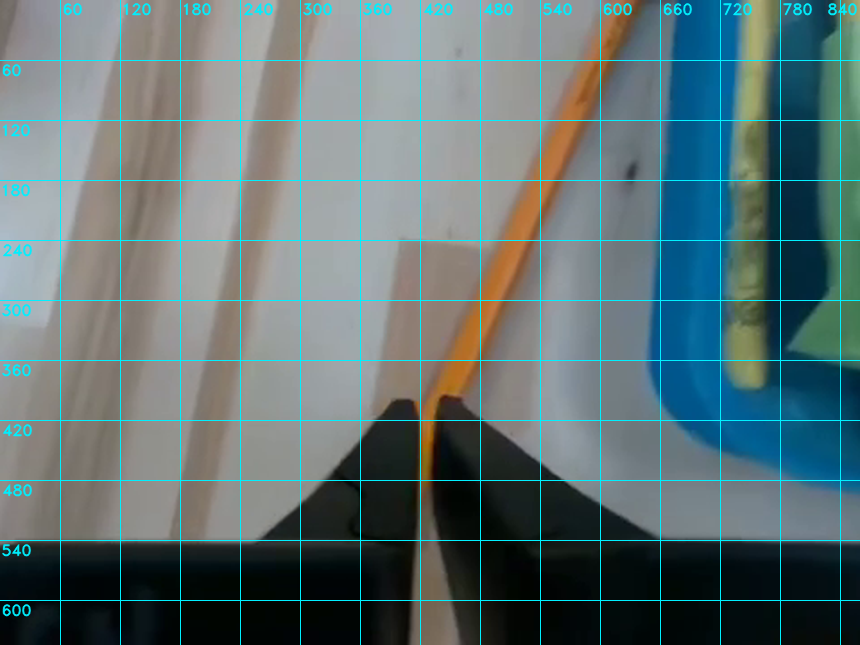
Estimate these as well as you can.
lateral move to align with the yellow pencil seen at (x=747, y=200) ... right: 2.9 inches
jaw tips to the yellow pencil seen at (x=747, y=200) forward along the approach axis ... 1.4 inches
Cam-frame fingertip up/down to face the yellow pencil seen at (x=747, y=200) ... up
